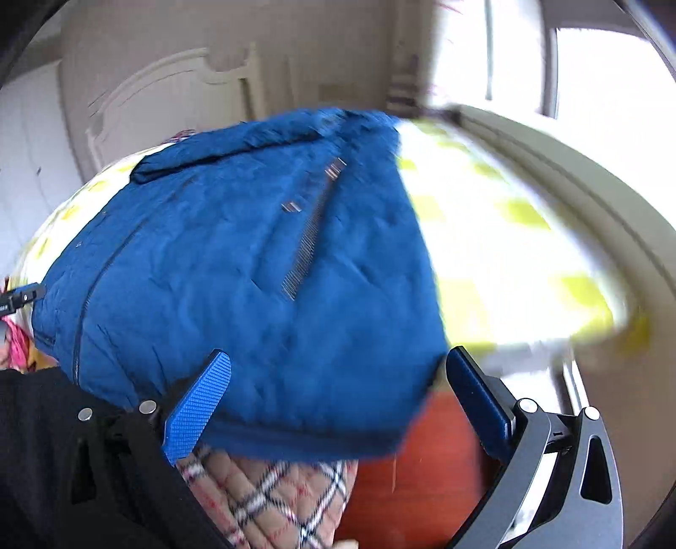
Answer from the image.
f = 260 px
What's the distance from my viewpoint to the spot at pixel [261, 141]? Roughly 0.319 m from the viewpoint.
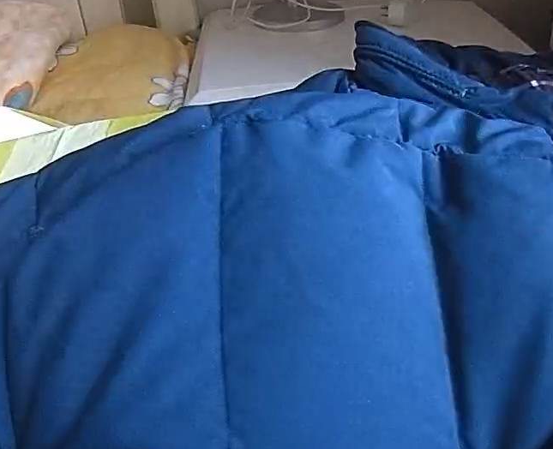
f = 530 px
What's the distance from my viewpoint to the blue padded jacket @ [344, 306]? Roughly 0.109 m from the viewpoint.
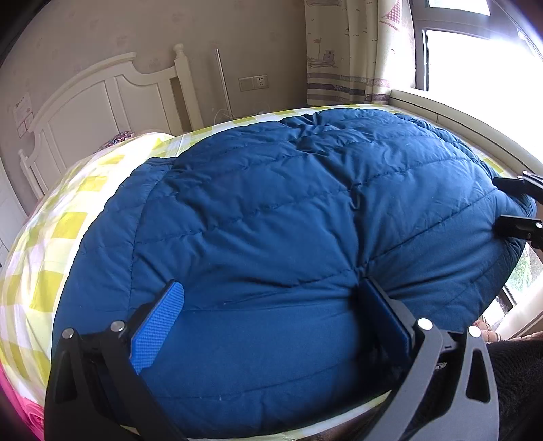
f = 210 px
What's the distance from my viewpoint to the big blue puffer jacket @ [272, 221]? Roughly 0.123 m from the viewpoint.
